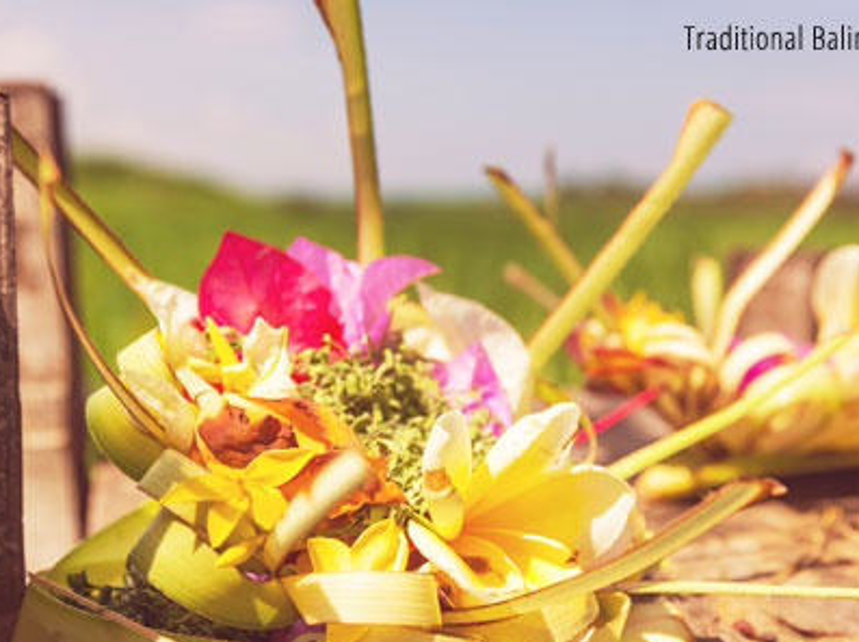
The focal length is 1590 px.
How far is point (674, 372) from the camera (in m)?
0.662
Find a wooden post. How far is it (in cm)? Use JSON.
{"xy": [44, 409], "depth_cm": 80.1}
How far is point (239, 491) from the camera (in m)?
0.437
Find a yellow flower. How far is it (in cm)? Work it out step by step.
Pixel: (516, 509)
Endpoints: (410, 530), (626, 485)
Size in the image = √((626 − 410)² + (530 − 485)²) = 221 px
Physical size ≈ 6.3 cm
Depth = focal length × physical size ÷ size in the image = 1590 × 6.3 ÷ 221 = 45.3 cm
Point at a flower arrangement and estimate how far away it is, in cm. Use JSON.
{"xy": [760, 366], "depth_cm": 65.6}
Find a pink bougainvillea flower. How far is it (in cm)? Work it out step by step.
Pixel: (360, 288)
Endpoints: (286, 251), (388, 301)
Size in the image = √((388 − 286)² + (301 − 251)²) = 114 px
Physical size ≈ 3.6 cm
Depth = focal length × physical size ÷ size in the image = 1590 × 3.6 ÷ 114 = 50.2 cm
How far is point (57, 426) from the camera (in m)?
0.801
